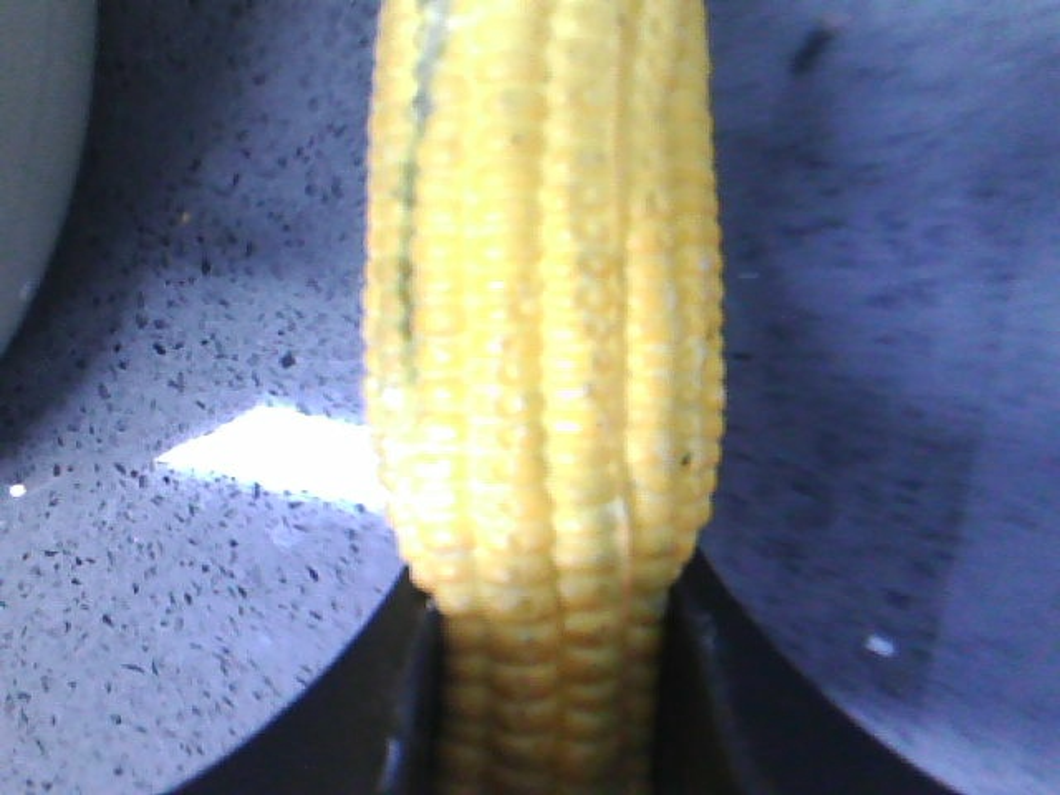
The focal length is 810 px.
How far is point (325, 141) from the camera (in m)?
0.17
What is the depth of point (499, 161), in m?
0.09
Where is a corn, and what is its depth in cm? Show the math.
Position in the image: (542, 285)
Edge pixels: (366, 398), (722, 393)
Size in the image = sqrt((722 - 366)^2 + (398 - 393)^2) = 356 px
Physical size ≈ 4.4 cm
Depth = focal length * physical size / size in the image = 810 * 4.4 / 356 = 10.0 cm
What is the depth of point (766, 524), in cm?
16.3
